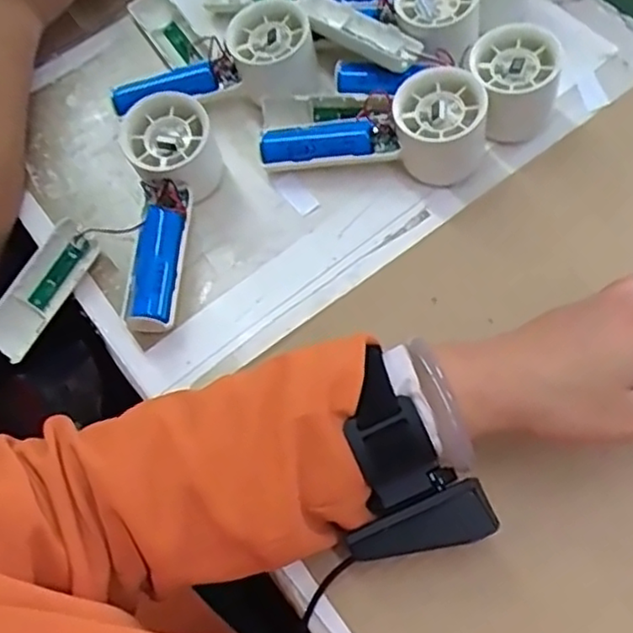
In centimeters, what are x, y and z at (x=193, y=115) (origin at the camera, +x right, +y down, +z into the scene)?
(-8.0, -13.0, 43.6)

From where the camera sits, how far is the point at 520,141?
1.534ft

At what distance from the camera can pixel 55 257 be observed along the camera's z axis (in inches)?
17.13

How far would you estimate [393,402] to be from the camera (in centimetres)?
31.4

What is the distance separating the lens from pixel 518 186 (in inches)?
17.62

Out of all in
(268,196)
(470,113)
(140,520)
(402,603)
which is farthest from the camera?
(268,196)

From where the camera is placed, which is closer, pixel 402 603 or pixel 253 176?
pixel 402 603

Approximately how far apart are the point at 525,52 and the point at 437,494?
0.299 metres

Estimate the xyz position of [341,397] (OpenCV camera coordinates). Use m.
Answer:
(0.012, 0.038, 0.312)

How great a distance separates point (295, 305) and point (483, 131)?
0.166m

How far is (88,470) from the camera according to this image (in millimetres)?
318

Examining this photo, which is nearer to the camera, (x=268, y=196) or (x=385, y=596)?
(x=385, y=596)

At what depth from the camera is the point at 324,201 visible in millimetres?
454

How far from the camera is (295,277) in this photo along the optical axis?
434 millimetres

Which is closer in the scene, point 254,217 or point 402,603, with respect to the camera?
point 402,603

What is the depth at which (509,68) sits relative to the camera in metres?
0.438

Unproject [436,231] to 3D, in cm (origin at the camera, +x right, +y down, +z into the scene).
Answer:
(7.9, -5.6, 44.3)

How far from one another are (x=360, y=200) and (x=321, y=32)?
0.132m

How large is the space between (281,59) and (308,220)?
11.1cm

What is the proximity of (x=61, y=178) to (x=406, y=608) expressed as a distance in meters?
0.364

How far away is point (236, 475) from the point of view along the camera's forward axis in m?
0.308

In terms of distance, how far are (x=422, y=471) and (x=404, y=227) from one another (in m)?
0.180

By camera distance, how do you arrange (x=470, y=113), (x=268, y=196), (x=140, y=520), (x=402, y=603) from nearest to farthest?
(x=140, y=520) → (x=402, y=603) → (x=470, y=113) → (x=268, y=196)
